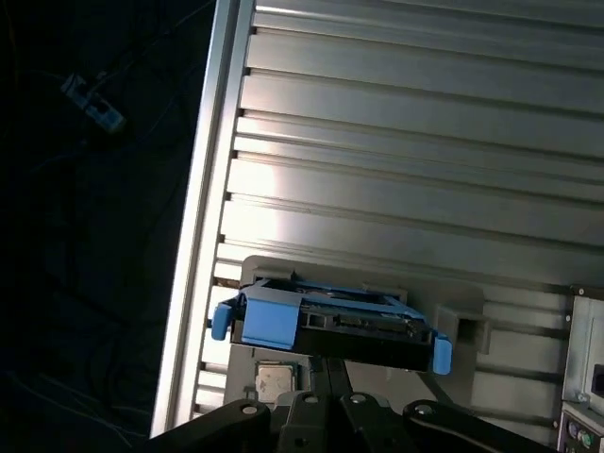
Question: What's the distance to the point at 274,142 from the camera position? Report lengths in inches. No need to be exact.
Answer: 14 in.

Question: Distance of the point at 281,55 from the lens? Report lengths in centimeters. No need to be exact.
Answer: 35 cm.

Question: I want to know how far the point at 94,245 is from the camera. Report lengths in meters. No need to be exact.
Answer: 1.18 m.

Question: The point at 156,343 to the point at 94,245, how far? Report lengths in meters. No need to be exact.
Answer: 0.37 m.

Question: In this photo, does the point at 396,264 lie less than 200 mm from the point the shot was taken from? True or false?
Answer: False.

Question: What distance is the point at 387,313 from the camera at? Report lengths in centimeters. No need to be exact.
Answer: 21 cm.

